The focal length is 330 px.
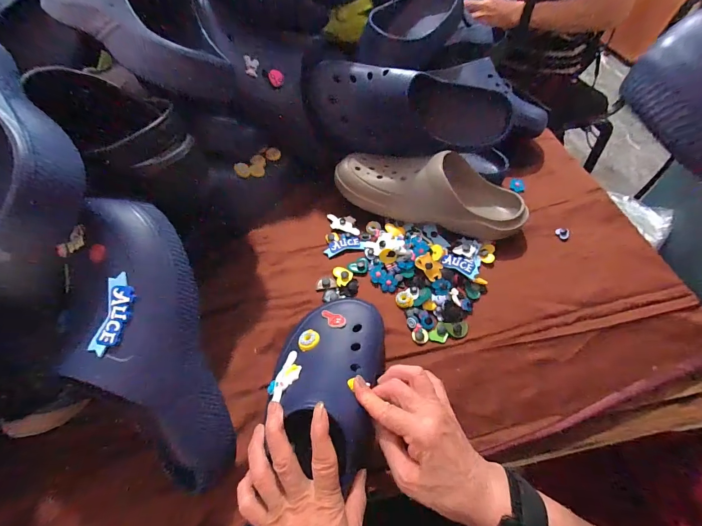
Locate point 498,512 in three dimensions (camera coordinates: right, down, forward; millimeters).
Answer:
(115, 194, 255)

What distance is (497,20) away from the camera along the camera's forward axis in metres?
0.78

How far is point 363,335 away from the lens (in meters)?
0.37

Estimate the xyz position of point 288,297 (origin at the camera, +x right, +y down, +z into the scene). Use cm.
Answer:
(-8.7, 4.8, 45.7)

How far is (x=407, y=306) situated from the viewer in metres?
0.45

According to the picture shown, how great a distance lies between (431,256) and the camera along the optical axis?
46.2 cm

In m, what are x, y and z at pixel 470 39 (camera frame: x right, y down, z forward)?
(0.232, -0.434, 0.636)

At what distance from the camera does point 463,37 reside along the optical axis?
616 millimetres

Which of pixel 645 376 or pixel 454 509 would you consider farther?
pixel 645 376

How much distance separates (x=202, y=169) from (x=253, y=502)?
1.273 ft

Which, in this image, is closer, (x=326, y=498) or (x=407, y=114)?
(x=326, y=498)

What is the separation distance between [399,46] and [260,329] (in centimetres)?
48.5

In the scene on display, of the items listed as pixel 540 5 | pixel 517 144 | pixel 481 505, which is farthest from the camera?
pixel 540 5

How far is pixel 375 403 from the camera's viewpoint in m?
0.30

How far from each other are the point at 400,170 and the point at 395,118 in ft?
0.24

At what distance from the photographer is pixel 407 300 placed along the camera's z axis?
0.45 meters

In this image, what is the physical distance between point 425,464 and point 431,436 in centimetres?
2.2

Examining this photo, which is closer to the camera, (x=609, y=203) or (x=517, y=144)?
(x=609, y=203)

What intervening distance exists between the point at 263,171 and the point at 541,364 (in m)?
0.47

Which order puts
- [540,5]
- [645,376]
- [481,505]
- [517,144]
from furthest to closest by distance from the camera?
[540,5], [517,144], [645,376], [481,505]

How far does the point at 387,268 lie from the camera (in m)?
0.47

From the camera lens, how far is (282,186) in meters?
0.53

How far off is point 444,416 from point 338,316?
0.15m
